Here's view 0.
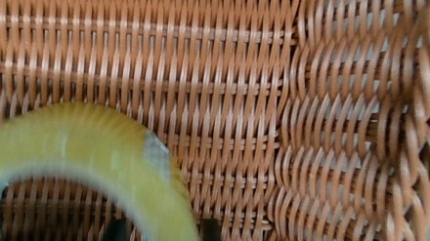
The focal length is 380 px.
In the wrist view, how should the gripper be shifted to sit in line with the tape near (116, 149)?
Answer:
Just 1.3 cm to the left and 4.9 cm up.
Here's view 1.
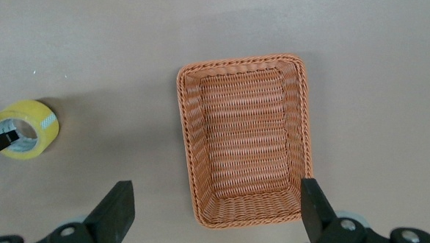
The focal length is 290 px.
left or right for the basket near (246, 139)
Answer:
It's right for the basket near (246, 139).
